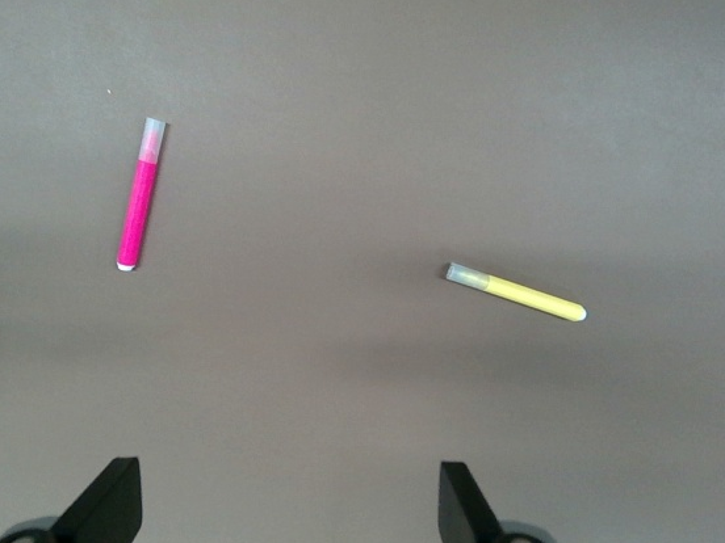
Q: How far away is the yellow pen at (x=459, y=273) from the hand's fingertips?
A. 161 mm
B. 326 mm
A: B.
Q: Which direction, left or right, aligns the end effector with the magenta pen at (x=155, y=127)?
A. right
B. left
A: B.
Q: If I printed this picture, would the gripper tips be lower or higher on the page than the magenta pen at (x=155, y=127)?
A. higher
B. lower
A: B.
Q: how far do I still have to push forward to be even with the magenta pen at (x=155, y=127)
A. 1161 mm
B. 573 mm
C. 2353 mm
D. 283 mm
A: D.
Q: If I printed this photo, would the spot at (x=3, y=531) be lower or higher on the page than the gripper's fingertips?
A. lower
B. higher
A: A.
